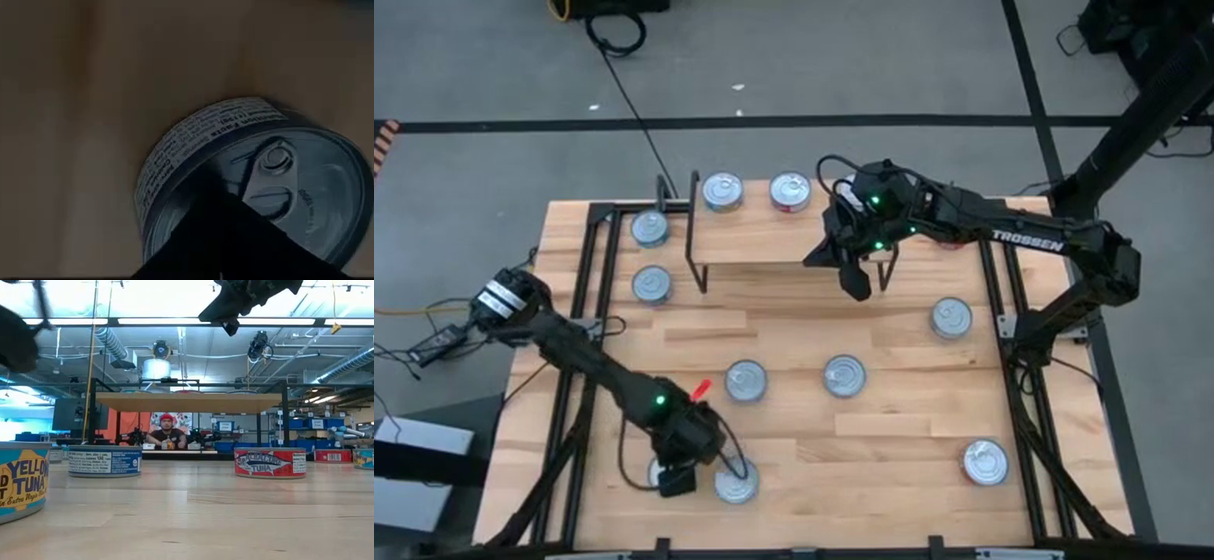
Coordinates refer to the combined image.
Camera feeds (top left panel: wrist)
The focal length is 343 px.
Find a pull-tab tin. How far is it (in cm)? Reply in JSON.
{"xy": [293, 182], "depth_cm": 10.9}
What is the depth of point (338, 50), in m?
0.112
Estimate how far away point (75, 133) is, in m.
0.106
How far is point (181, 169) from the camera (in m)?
0.099
